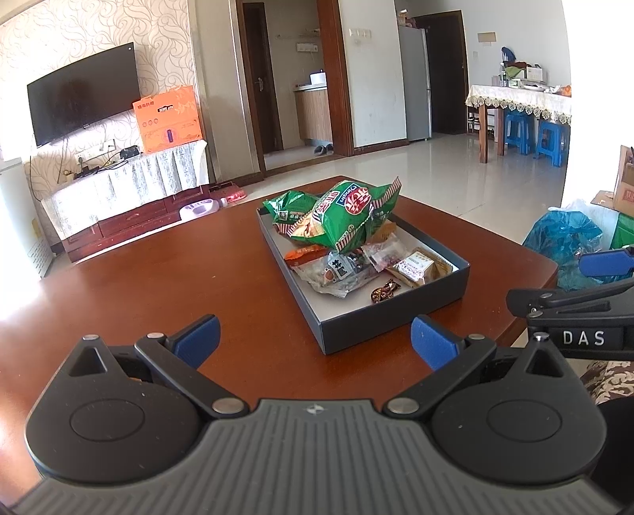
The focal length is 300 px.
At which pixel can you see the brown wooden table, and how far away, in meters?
(178, 277), 0.410 meters

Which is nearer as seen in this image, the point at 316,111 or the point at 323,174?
the point at 323,174

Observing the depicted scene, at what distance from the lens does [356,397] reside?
0.736 ft

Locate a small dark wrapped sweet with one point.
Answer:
(384, 291)

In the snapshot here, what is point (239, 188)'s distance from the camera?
7.384ft

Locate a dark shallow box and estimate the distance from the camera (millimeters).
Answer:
[396,321], 281 millimeters

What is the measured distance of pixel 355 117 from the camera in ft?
9.395

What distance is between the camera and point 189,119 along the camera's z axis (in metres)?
1.676

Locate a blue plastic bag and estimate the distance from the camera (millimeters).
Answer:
(562, 234), 744 millimeters

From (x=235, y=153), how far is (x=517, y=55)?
4.026m

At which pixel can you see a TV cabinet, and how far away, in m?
(126,190), 1.642 m

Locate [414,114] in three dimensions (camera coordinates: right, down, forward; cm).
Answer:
(121.9, -167.1, 329.3)

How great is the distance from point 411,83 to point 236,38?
7.185 feet

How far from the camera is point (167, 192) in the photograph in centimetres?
180.0

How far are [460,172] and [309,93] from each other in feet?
7.036

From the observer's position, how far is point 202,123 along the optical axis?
6.911 feet

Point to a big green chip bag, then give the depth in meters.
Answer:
(349,216), 0.311 meters

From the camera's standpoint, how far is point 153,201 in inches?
70.34

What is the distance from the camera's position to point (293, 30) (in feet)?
10.608

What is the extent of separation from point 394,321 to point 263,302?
15.7 centimetres

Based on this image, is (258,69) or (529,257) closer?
(529,257)

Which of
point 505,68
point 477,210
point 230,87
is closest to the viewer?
point 477,210

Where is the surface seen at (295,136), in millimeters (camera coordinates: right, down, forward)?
(-308, -1554, 3908)
